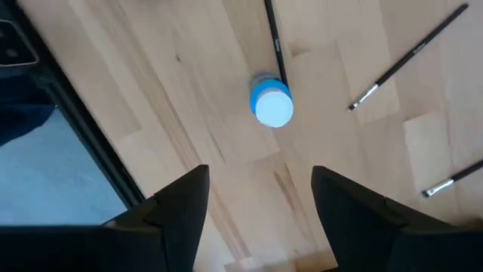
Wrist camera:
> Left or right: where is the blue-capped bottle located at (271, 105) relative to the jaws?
right
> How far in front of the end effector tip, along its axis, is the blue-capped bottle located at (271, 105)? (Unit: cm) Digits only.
7.4
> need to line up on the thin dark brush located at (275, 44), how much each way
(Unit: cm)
right by 2.4, then up by 5.4
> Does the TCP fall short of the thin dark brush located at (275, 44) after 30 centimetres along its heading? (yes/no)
No
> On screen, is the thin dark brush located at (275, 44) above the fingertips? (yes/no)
Yes
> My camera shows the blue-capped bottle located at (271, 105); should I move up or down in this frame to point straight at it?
up
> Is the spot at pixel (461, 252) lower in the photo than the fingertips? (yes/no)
Yes
